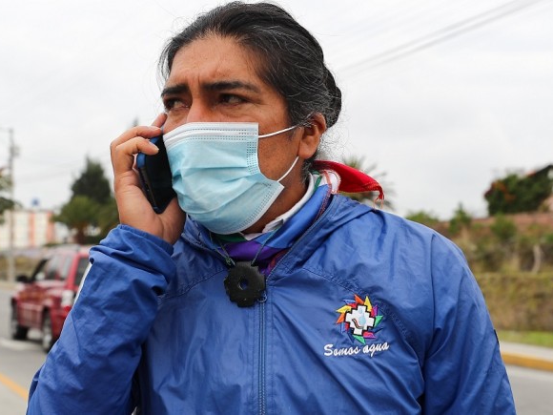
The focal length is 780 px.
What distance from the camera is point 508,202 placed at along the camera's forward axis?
29425mm

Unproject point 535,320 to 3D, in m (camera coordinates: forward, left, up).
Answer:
(15.39, -5.16, -2.24)

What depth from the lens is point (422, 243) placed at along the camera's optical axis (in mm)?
1650

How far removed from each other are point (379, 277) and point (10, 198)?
4355cm

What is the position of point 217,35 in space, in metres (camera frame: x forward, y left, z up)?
(1.74, 0.13, 0.38)

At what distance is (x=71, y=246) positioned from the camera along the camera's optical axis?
498 inches

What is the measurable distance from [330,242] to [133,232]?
1.36 feet

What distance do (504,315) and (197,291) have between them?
15201 mm

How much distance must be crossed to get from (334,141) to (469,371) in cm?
73

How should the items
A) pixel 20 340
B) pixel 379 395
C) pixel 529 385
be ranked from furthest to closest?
1. pixel 20 340
2. pixel 529 385
3. pixel 379 395

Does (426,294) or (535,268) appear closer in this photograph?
(426,294)

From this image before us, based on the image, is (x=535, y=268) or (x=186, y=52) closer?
(x=186, y=52)

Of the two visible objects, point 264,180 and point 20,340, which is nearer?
point 264,180

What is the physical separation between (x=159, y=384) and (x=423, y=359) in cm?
54

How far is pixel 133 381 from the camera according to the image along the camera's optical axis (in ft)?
5.47

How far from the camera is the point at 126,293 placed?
1553 mm

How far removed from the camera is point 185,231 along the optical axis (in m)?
1.80

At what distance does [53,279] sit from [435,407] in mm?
11525

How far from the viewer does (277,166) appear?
178 centimetres

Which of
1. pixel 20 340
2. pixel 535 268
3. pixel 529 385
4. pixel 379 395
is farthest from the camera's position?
pixel 535 268

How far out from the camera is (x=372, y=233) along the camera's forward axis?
5.57ft

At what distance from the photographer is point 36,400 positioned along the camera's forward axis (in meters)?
1.59

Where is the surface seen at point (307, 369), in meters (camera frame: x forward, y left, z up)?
(1.54, -0.06, -0.32)
